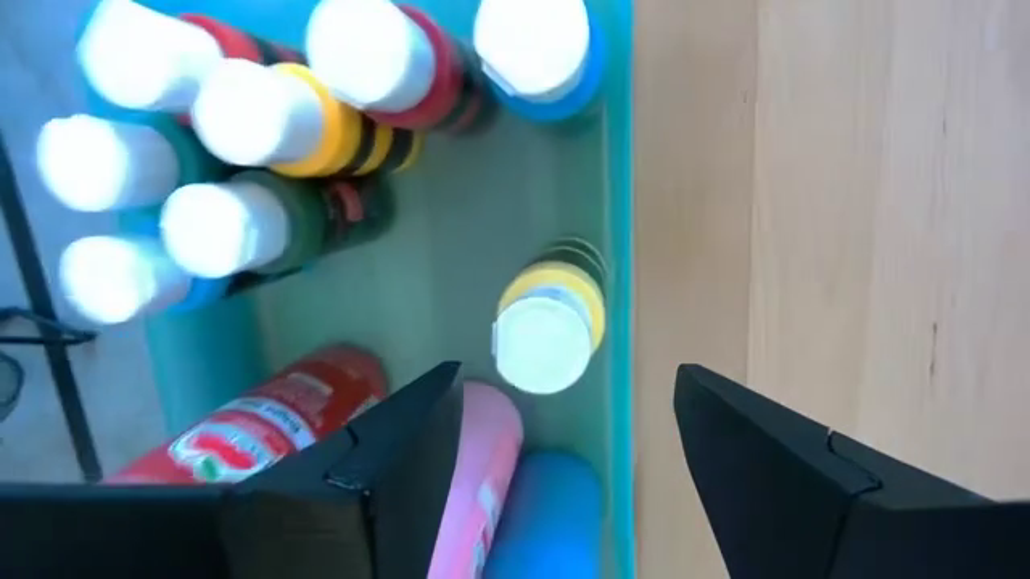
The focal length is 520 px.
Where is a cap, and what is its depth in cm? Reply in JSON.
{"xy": [370, 49], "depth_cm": 12.6}
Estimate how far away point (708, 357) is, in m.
0.23
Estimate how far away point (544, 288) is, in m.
0.14
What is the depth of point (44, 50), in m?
0.25
